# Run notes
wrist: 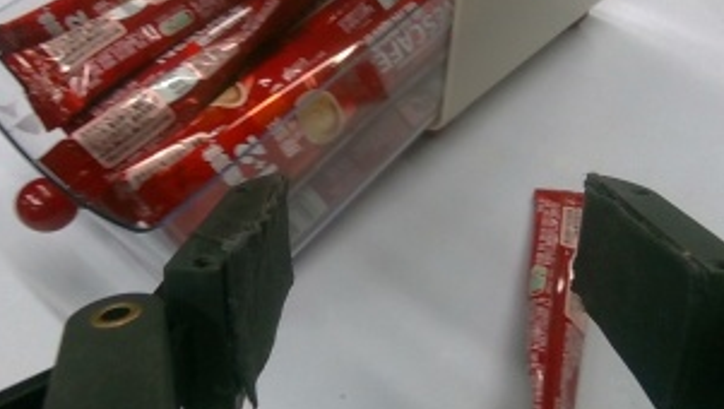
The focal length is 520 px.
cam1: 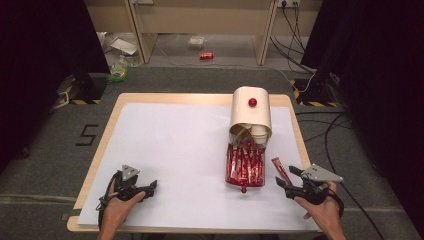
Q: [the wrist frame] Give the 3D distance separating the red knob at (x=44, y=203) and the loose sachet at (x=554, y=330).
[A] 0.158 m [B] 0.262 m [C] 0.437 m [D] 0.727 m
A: A
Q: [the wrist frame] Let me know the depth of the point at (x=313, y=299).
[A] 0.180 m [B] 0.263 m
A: A
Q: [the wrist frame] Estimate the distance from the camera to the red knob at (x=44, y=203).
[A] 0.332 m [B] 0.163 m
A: B
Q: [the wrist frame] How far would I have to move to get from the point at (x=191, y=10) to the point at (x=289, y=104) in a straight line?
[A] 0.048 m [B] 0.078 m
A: B
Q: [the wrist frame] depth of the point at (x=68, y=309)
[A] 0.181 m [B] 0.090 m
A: A
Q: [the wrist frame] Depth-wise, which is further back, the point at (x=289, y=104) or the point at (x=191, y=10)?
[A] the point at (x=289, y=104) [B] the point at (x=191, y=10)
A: B
